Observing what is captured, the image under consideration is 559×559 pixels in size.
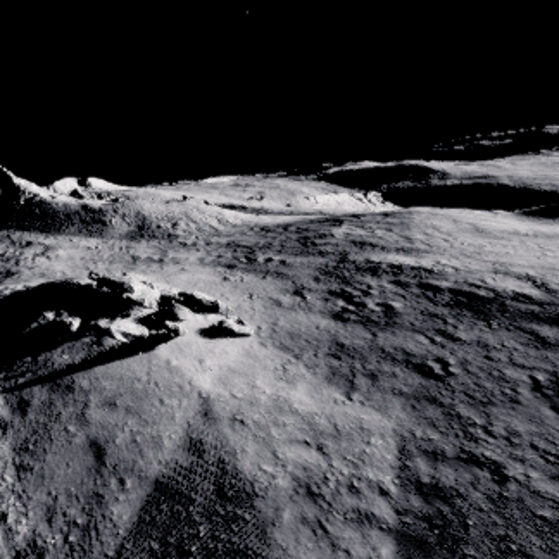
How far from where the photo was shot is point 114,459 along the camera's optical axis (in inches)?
402

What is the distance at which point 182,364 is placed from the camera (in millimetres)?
13361

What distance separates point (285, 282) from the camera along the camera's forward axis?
21564 mm

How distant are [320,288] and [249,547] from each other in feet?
41.7

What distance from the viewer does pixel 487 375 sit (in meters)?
13.4

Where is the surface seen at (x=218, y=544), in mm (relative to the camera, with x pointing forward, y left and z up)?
(8500, 985, -3993)

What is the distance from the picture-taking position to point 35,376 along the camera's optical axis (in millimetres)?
12536

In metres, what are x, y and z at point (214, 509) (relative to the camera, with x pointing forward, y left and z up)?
(9.13, 1.12, -3.75)

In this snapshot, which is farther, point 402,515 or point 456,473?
point 456,473

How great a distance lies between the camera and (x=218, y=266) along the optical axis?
25.6 metres

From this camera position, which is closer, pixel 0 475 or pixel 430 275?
pixel 0 475

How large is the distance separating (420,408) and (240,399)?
144 inches

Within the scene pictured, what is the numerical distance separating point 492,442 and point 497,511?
1.91m

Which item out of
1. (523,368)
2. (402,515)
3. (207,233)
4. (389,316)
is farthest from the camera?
(207,233)

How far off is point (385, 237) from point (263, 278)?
9.72 meters

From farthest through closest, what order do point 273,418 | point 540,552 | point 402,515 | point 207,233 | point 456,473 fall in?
point 207,233, point 273,418, point 456,473, point 402,515, point 540,552

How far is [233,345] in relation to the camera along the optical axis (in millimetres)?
15022

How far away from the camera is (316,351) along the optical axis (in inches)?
589

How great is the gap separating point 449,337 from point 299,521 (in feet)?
26.7

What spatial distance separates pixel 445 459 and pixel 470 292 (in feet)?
32.1

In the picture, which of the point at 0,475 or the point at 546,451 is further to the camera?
the point at 546,451

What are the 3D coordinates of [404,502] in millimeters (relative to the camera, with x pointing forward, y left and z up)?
(9523, -1881, -3548)

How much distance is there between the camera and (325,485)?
9753 mm
